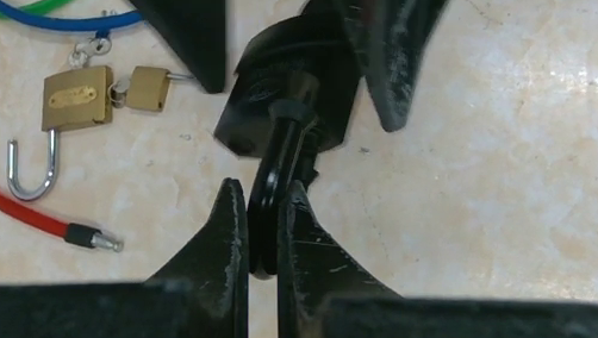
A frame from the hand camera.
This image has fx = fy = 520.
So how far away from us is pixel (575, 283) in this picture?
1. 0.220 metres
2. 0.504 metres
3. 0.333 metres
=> 3
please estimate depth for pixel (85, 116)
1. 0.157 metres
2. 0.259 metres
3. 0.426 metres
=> 3
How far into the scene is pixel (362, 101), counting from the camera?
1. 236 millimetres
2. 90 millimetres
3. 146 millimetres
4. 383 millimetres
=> 4
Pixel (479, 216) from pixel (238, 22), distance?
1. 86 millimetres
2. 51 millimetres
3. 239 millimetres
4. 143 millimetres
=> 3
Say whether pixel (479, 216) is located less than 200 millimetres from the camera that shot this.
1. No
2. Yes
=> 1
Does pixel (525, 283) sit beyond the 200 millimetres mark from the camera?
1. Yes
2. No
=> 1
